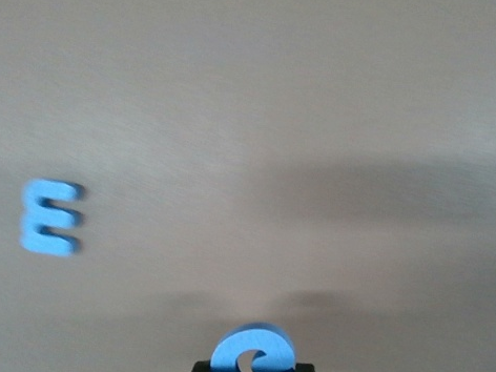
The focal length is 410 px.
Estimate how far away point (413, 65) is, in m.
0.197
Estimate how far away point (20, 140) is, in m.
0.204
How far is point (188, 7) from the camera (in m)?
0.193
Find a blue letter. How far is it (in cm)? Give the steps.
Location: (41, 215)
Edges: (48, 254), (53, 181)
Size in the image = sqrt((53 - 48)^2 + (254 - 181)^2) = 73 px
Actual size ≈ 3.7 cm
Distance from the camera = focal length * actual size / size in the image = 410 * 3.7 / 73 = 20.8 cm
